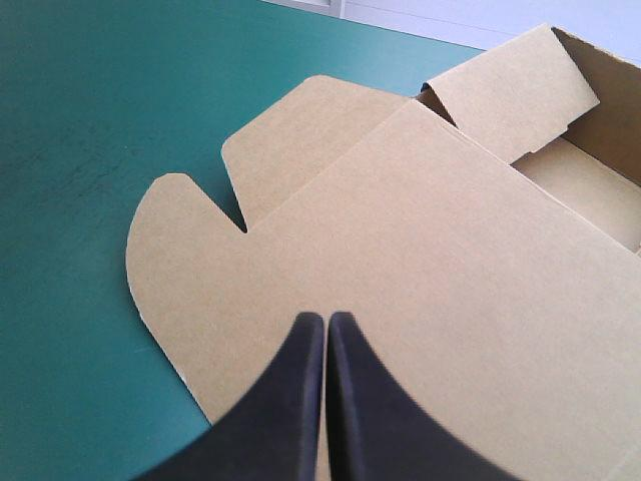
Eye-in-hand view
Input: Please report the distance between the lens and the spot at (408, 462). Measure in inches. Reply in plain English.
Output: The z-distance from the camera to the spot at (408, 462) is 2.5 inches.
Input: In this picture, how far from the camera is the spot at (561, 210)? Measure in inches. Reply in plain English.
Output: The camera's distance to the spot at (561, 210) comes out to 13.9 inches.
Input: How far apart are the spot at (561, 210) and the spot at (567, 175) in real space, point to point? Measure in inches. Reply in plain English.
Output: The distance of the spot at (561, 210) from the spot at (567, 175) is about 7.2 inches.
